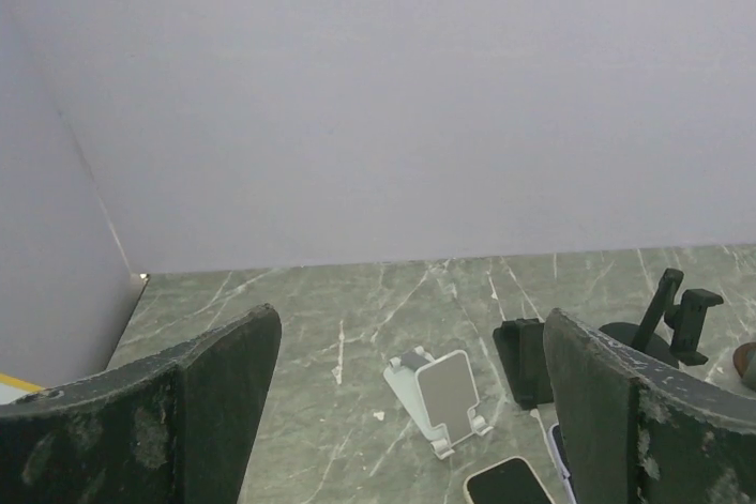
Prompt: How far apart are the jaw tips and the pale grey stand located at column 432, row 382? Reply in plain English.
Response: 342 mm away.

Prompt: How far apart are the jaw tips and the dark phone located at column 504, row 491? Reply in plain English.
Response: 375 mm away.

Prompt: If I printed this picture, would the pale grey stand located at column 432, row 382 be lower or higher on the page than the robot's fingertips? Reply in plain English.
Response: The pale grey stand located at column 432, row 382 is lower in the picture.

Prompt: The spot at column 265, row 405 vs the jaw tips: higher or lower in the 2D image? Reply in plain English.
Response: In the 2D image, the spot at column 265, row 405 appears lower than the jaw tips.

